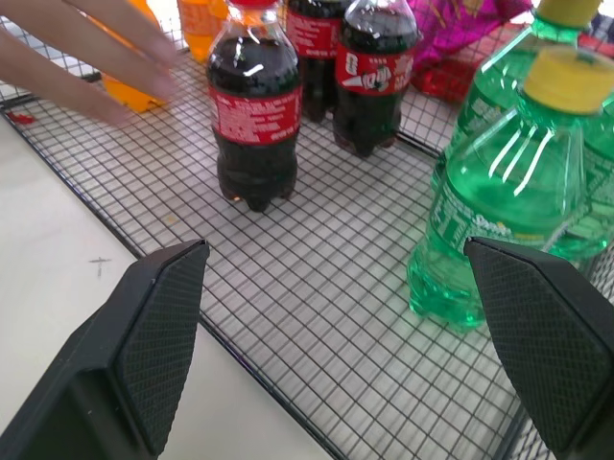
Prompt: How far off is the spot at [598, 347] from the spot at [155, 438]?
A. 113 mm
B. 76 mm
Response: B. 76 mm

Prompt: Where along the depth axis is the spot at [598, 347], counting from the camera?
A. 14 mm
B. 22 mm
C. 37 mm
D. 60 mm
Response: D. 60 mm

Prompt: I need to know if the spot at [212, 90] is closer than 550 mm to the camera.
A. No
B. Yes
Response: B. Yes

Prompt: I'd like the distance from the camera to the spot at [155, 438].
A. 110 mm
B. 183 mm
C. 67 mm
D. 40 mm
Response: C. 67 mm

